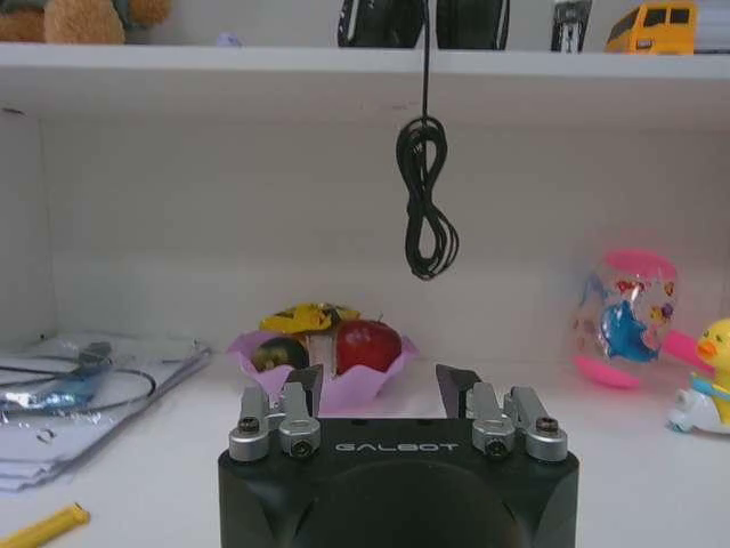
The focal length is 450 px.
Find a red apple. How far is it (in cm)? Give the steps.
Pixel: (367, 344)
Opposite edges: (334, 348), (401, 343)
Apparent size = √((401 - 334)² + (348 - 343)²) = 67 px
True size ≈ 7.8 cm
Distance = focal length · true size / apparent size = 450 · 7.8 / 67 = 52.4 cm
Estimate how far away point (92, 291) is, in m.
0.650
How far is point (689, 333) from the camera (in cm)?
63.1
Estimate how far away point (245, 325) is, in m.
0.651
